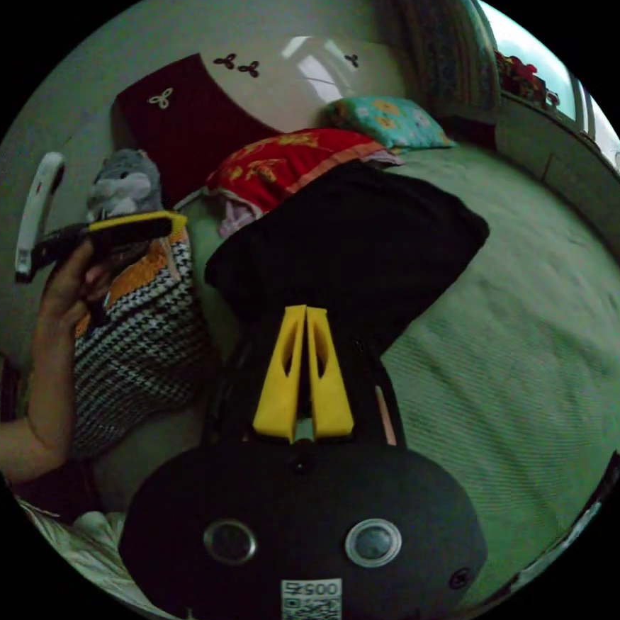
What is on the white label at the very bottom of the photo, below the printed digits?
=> It is a QR code.
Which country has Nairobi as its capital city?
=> Nairobi is the capital of Kenya.
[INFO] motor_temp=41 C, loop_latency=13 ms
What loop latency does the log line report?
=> The log line reports a loop latency of 13 ms.
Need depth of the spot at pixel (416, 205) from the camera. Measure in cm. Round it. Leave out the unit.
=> 28
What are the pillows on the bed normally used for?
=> Resting the head
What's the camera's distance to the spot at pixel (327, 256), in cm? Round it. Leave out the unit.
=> 28
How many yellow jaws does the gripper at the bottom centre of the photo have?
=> Two
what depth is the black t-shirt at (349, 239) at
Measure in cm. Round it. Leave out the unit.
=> 29
